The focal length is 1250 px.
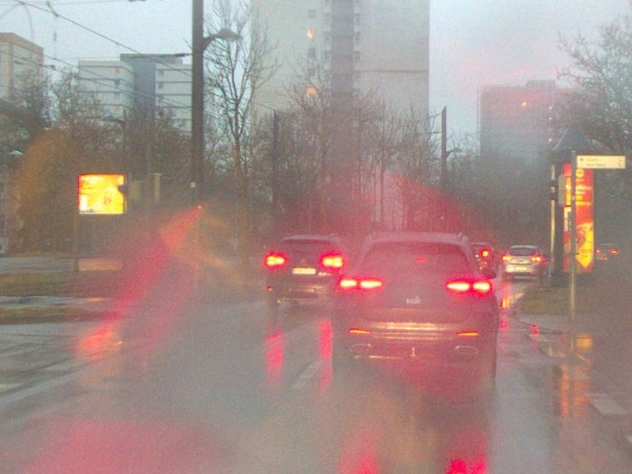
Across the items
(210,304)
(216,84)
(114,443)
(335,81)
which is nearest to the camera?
(114,443)

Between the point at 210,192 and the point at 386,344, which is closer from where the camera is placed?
the point at 386,344

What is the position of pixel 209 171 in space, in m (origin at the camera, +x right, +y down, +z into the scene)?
(-2.61, -1.55, 31.26)

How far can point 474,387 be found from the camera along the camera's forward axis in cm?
1287

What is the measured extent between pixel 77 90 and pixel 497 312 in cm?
3706

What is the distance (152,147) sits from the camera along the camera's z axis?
27.9m

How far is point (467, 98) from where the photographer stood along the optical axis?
2596cm

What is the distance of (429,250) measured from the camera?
13004 mm

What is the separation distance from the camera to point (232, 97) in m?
36.2

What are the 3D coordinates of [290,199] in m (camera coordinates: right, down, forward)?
(-0.26, -0.37, 13.09)

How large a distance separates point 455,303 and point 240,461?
4640mm

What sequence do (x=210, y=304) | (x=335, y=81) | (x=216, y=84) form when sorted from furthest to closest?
(x=335, y=81), (x=216, y=84), (x=210, y=304)

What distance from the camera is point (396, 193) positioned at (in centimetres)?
1298

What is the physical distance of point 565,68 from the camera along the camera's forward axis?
25723 mm

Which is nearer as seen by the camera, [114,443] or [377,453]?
[114,443]

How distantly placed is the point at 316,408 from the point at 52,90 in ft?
122

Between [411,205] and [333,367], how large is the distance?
181 centimetres

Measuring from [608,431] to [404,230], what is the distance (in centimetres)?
1413

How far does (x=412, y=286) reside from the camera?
42.5 feet

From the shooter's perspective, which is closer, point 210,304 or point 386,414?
point 386,414

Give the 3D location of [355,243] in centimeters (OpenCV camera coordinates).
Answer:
(41, 6, 1304)

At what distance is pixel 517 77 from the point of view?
25843mm

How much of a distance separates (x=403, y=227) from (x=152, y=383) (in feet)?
51.7
